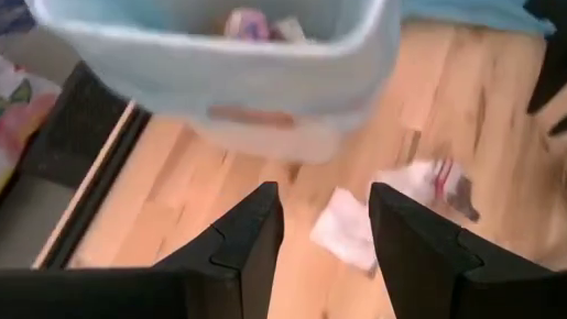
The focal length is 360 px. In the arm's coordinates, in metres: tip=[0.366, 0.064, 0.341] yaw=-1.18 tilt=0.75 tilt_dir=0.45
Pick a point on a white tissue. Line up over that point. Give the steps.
White tissue: at (344, 229)
Where the gripper would land: (322, 268)
Offset right in the image ≈ 0.026 m
Offset up in the image ≈ 0.043 m
Image right, in the arm's axes = (cos(yaw), sin(yaw)) = (cos(-1.18), sin(-1.18)) = (0.381, -0.925)
Image up, in the arm's axes = (-sin(yaw), cos(yaw)) = (0.925, 0.381)
Move = offset right × image right + offset up × image up = 0.026 × (0.381, -0.925) + 0.043 × (0.925, 0.381) = (0.050, -0.008) m
Target = tip + move = (0.366, 0.064) + (0.050, -0.008) = (0.416, 0.056) m
Distance to move = √(0.050² + (-0.008)²) = 0.051 m
Lined up to begin with (within 0.02 m)? 0.051 ≥ 0.02, so no
